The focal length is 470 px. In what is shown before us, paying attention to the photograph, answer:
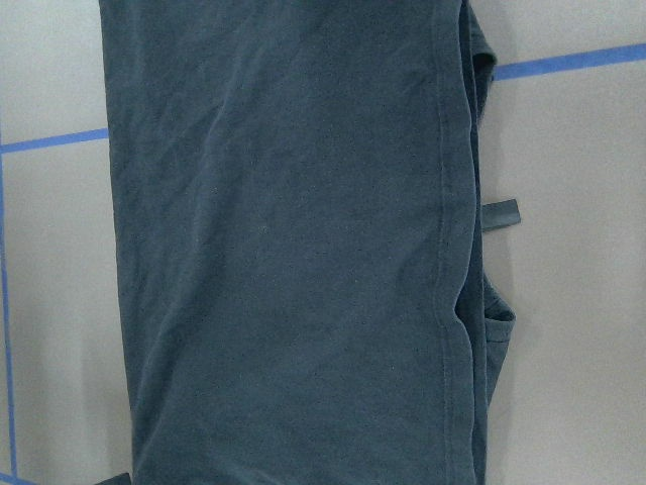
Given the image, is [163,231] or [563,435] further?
[163,231]

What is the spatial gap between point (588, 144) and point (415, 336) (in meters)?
0.173

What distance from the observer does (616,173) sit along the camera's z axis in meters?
0.290

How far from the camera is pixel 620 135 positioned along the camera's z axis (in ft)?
0.945

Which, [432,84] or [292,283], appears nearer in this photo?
[432,84]

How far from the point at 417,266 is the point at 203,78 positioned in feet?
0.812

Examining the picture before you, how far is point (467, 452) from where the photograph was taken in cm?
32.9

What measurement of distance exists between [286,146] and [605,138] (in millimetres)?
226

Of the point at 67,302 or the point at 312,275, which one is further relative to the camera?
the point at 67,302

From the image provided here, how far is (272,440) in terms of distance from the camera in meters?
0.393

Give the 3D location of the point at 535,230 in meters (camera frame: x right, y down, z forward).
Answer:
(0.141, -0.007, 0.312)

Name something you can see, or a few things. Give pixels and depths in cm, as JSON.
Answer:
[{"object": "shirt", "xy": [293, 253], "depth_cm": 38.3}]

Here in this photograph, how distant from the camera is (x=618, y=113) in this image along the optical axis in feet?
0.945

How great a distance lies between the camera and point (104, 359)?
0.475 m

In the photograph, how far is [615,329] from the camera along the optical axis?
0.963 feet

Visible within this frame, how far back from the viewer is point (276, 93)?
38.3 centimetres

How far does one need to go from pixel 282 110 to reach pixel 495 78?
0.537 ft

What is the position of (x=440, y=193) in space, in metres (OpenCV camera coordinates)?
(0.082, -0.034, 0.330)
